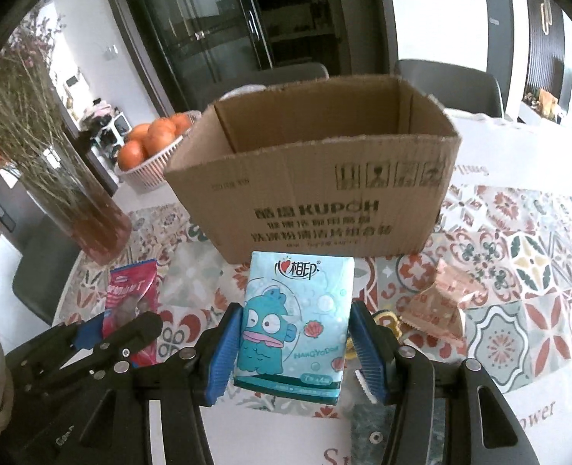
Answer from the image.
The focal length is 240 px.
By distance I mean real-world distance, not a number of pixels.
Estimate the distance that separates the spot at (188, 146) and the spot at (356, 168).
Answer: 16.1 centimetres
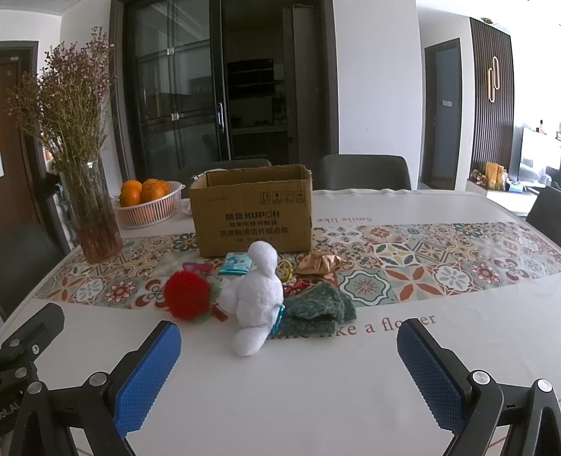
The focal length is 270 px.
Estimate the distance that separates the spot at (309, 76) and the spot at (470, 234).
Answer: 155.8 centimetres
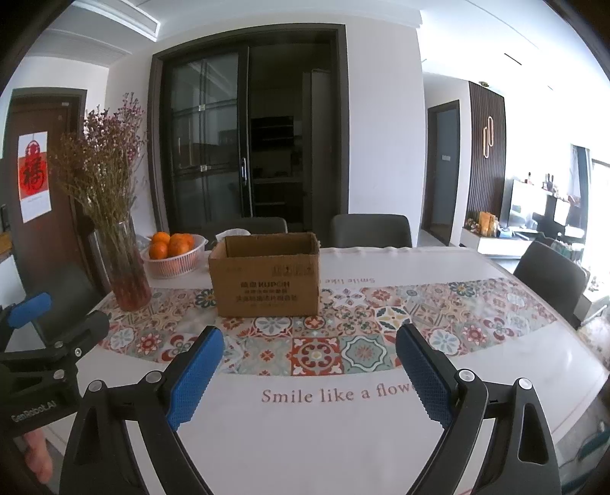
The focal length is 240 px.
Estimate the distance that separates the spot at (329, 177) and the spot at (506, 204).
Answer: 259.5 centimetres
